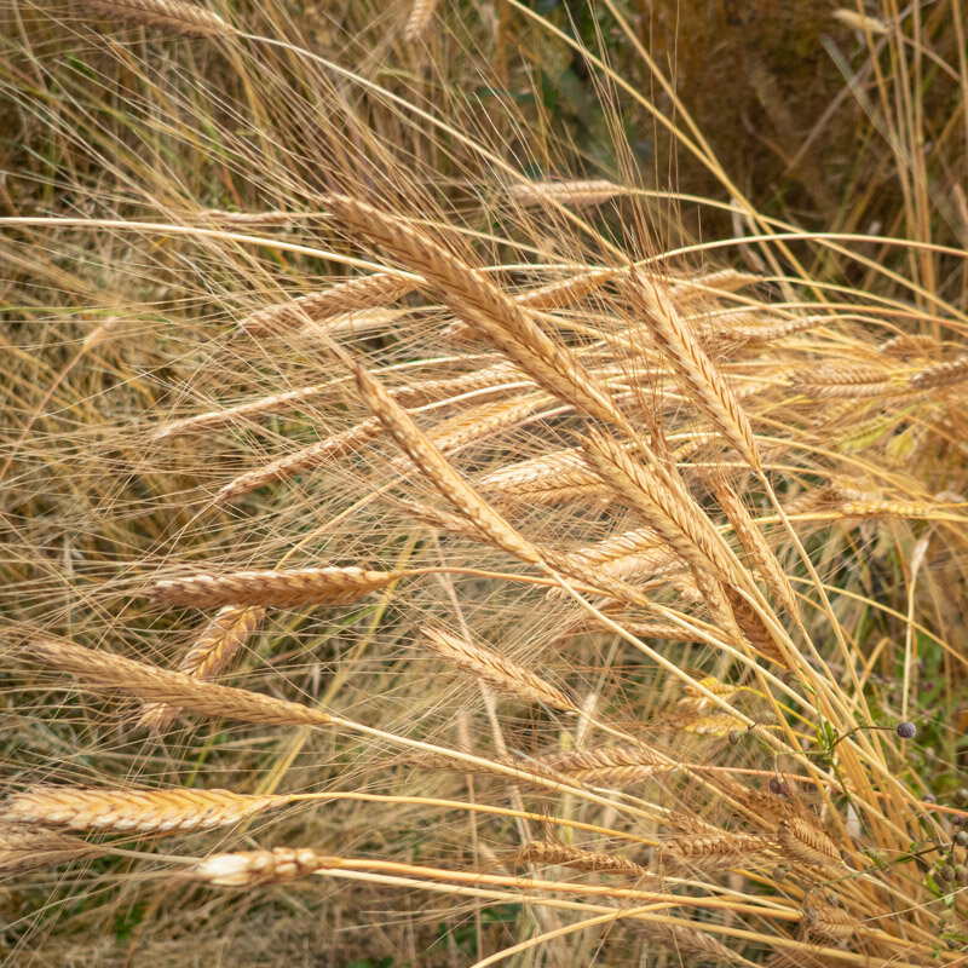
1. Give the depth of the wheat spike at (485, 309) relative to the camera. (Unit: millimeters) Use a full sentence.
In this image, the depth of the wheat spike at (485, 309) is roughly 300 mm.
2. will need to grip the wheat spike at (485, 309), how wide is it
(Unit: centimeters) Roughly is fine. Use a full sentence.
The width across the wheat spike at (485, 309) works out to 1 cm.
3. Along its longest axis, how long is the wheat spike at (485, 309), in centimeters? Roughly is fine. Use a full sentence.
The longest side of the wheat spike at (485, 309) is approximately 10 cm.
